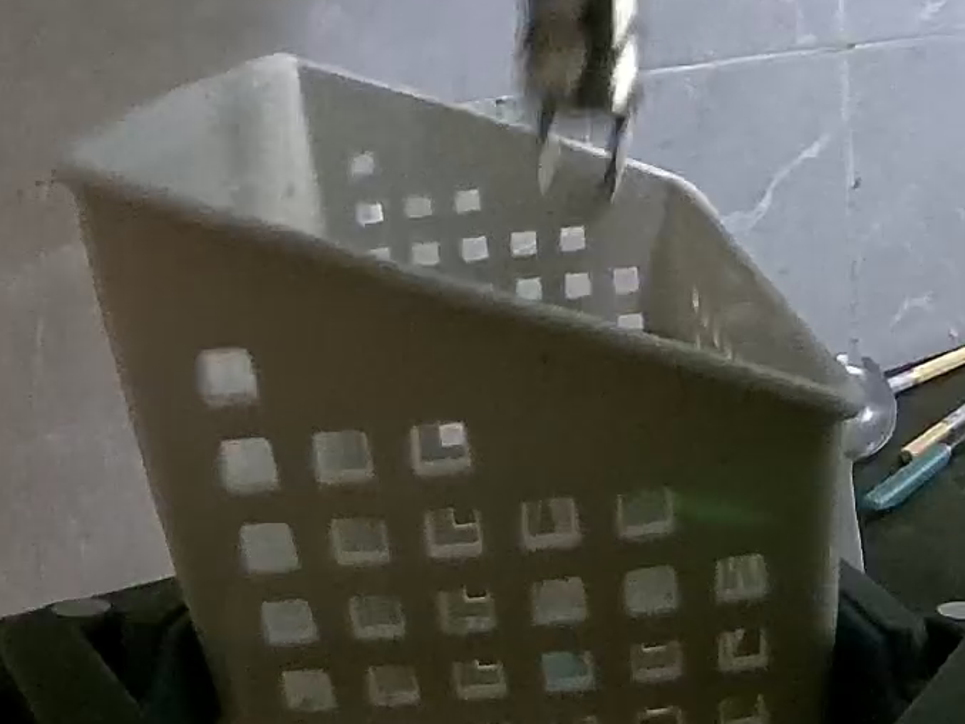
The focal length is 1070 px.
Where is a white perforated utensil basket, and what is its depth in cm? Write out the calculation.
Location: (501, 473)
Opposite edges: (143, 453), (838, 453)
Size in the image = 838 - 143 = 695 px
Actual size ≈ 6.7 cm
Depth = focal length * actual size / size in the image = 1070 * 6.7 / 695 = 10.3 cm
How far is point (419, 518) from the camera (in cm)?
9.7
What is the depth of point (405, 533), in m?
0.10
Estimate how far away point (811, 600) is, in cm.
9.9
